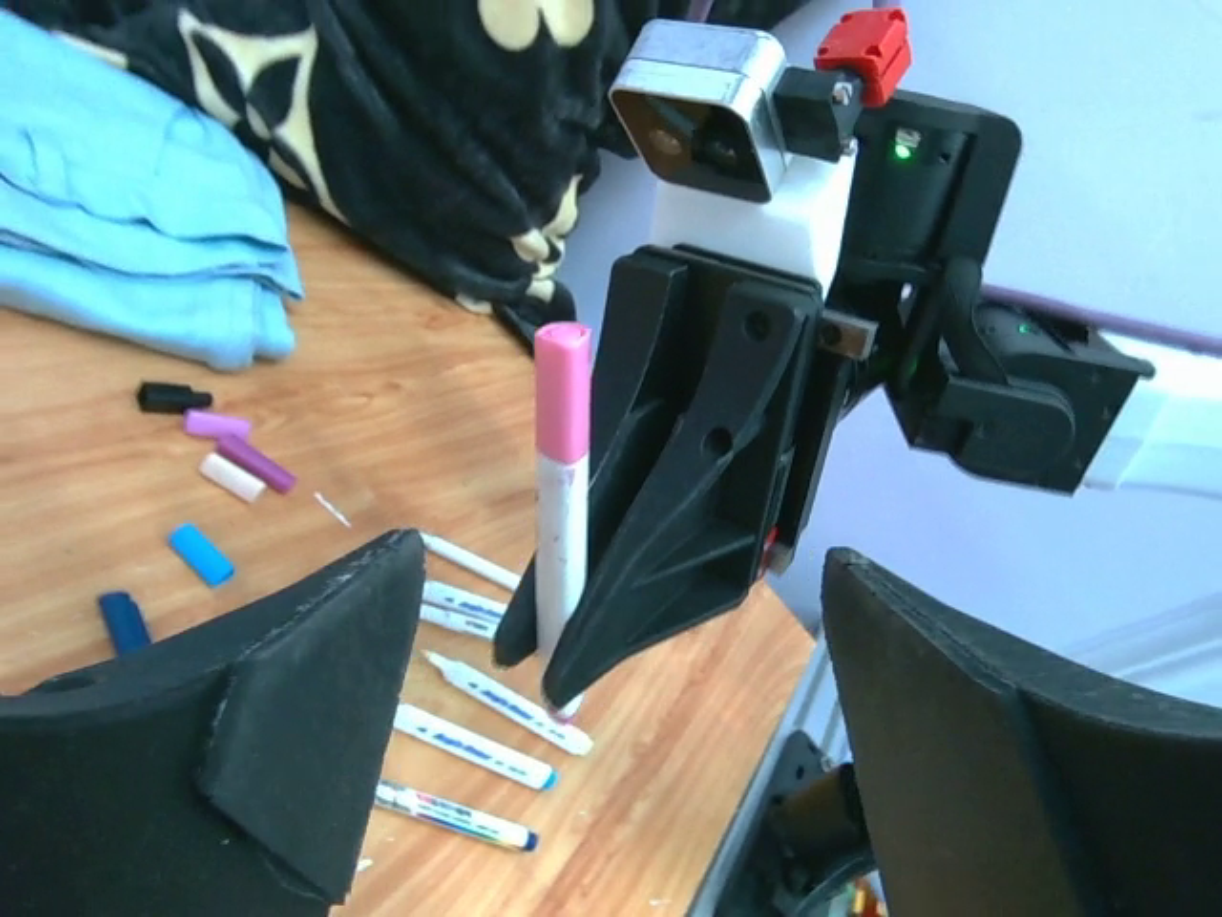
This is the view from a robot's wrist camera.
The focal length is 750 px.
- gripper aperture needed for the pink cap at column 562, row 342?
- 0.5 inches.
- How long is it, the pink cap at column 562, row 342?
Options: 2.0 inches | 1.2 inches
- 1.2 inches
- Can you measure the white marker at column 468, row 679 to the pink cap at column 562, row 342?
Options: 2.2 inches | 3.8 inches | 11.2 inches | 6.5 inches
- 11.2 inches
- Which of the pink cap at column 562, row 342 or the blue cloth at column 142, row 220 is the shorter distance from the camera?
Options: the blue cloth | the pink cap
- the pink cap
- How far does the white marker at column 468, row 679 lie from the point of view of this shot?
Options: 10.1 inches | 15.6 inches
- 15.6 inches
